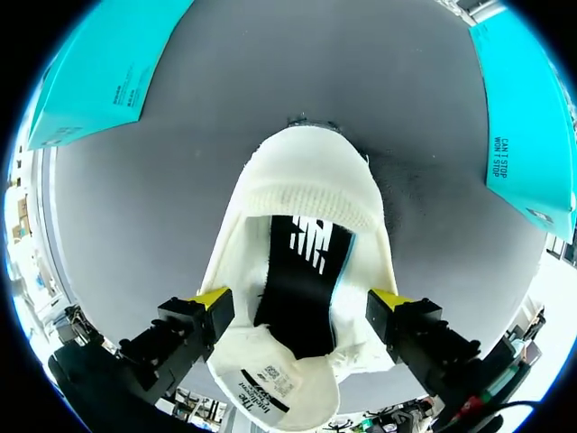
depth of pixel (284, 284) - 141 millimeters
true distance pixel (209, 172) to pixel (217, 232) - 57 millimeters
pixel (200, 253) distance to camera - 176 millimeters
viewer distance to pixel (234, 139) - 146 millimeters
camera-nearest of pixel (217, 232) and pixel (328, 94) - Pixel (328, 94)
